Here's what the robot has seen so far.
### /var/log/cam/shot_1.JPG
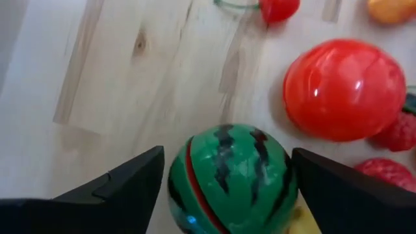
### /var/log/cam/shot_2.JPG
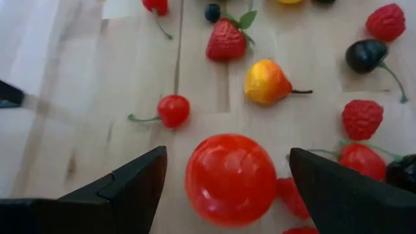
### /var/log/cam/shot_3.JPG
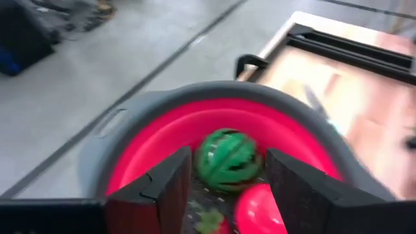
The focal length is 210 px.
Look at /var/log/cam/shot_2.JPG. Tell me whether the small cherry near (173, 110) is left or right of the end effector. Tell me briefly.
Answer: Left, judging by the image.
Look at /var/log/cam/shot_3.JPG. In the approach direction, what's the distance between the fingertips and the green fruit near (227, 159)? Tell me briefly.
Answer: Roughly 6.0 centimeters ahead of the tips.
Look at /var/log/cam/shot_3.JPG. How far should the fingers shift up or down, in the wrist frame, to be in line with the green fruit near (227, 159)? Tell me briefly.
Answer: That's 3.8 centimeters down, gripper frame.
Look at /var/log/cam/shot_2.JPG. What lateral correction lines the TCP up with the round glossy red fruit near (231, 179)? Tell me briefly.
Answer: About 0.1 centimeters to the right.
